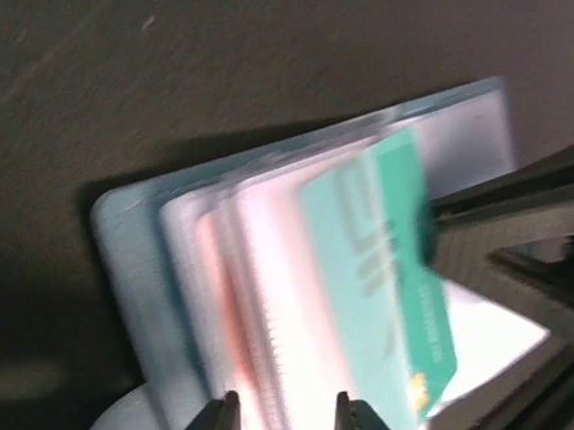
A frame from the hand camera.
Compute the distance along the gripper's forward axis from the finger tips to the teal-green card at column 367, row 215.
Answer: approximately 5 cm
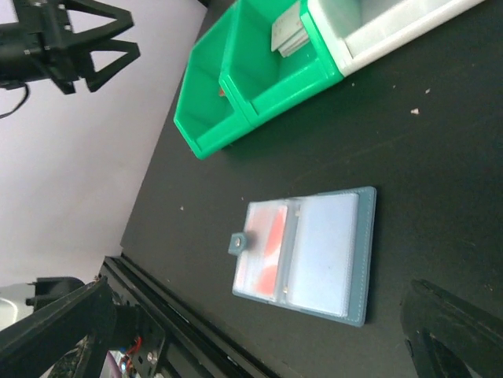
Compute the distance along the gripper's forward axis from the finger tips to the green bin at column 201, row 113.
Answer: approximately 39 cm
